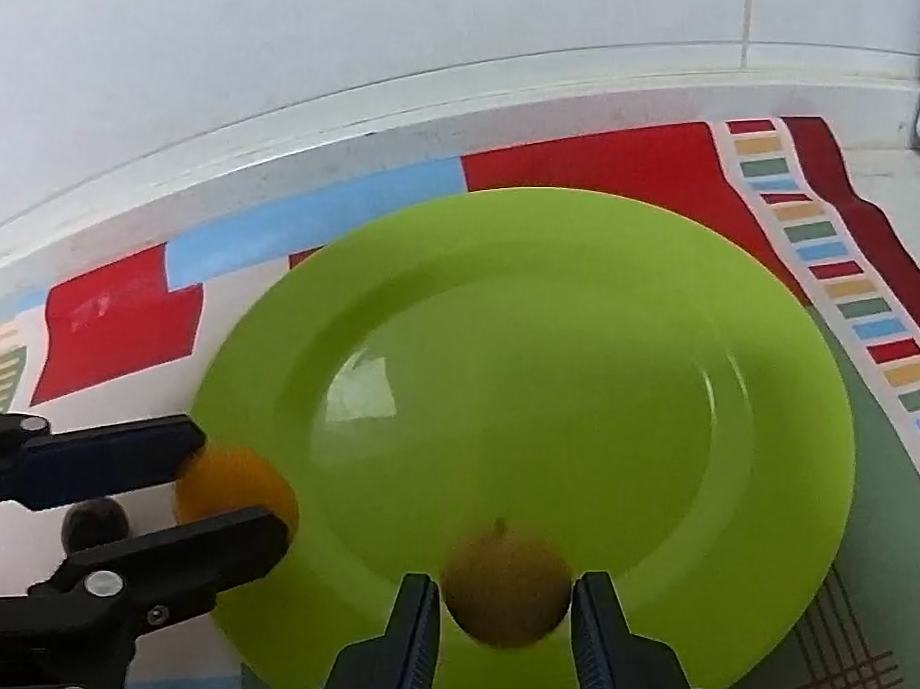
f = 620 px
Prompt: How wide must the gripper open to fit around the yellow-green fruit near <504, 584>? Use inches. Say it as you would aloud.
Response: one inch

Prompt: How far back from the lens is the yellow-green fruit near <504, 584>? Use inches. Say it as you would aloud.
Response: four inches

